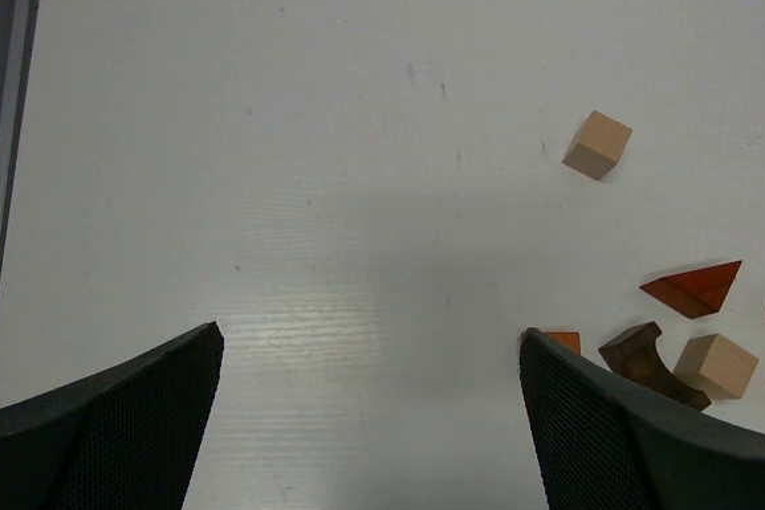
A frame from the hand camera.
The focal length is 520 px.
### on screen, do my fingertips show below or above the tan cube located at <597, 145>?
below

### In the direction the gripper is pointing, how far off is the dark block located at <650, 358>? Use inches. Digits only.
3.6

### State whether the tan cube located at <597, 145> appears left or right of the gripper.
right

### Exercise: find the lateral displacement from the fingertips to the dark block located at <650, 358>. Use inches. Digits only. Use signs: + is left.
-6.9

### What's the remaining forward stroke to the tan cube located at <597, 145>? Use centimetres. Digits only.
21.1

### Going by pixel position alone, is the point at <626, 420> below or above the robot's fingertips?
below

